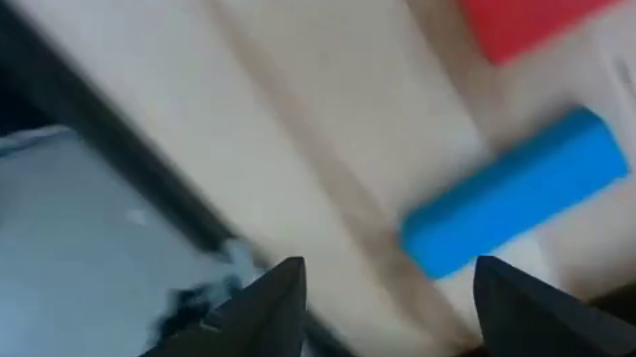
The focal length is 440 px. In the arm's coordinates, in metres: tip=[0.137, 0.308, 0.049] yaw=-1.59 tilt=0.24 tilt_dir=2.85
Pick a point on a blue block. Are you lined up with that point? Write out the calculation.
Blue block: pixel (569, 162)
Where the gripper would land: (399, 169)
Gap right in the picture ≈ 0.052 m
Gap up in the picture ≈ 0.011 m
Picture right, in the arm's axes = (cos(yaw), sin(yaw)) = (cos(-1.59), sin(-1.59)) = (-0.019, -1.000)
Picture up, in the arm's axes = (-sin(yaw), cos(yaw)) = (1.000, -0.019)
Move = gap right × picture right + gap up × picture up = 0.052 × (-0.019, -1.000) + 0.011 × (1.000, -0.019) = (0.010, -0.052) m
Target = tip + move = (0.137, 0.308) + (0.010, -0.052) = (0.147, 0.256) m
Length of the move = √(0.010² + (-0.052)²) = 0.053 m
Lined up (within 0.02 m)? 0.053 ≥ 0.02, so no
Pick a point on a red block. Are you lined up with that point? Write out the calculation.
Red block: pixel (524, 0)
Where the gripper would land: (399, 169)
Gap right in the picture ≈ 0.031 m
Gap up in the picture ≈ 0.057 m
Picture right, in the arm's axes = (cos(yaw), sin(yaw)) = (cos(-1.59), sin(-1.59)) = (-0.019, -1.000)
Picture up, in the arm's axes = (-sin(yaw), cos(yaw)) = (1.000, -0.019)
Move = gap right × picture right + gap up × picture up = 0.031 × (-0.019, -1.000) + 0.057 × (1.000, -0.019) = (0.056, -0.032) m
Target = tip + move = (0.137, 0.308) + (0.056, -0.032) = (0.193, 0.276) m
Length of the move = √(0.056² + (-0.032)²) = 0.064 m
Lined up (within 0.02 m)? 0.064 ≥ 0.02, so no
